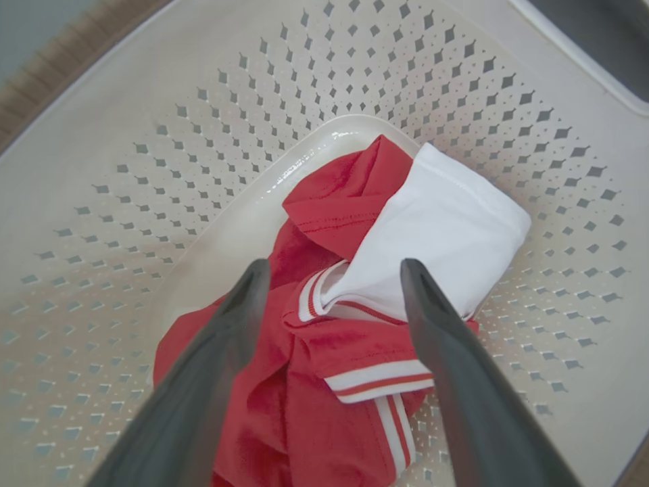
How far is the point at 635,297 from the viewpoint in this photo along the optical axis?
0.425 ft

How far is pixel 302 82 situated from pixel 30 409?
0.214 metres

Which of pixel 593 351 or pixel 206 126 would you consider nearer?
pixel 593 351

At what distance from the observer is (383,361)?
0.161 meters

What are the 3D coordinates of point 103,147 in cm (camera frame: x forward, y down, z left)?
(14.0, -4.1, 9.4)

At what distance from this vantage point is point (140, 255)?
0.206 metres

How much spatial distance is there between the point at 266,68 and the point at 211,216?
0.359 feet

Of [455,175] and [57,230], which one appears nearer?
[57,230]

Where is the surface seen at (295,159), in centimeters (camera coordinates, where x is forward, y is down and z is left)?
(25.2, -6.4, 2.1)

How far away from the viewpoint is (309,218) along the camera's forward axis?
6.99 inches

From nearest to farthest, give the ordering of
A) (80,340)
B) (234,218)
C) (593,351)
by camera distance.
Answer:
(593,351), (80,340), (234,218)

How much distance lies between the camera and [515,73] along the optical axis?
0.516ft

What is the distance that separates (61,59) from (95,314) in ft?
0.444

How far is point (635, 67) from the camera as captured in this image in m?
0.121

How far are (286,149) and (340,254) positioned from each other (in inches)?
4.27

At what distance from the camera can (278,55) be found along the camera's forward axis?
6.98 inches

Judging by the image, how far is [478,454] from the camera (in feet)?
0.191
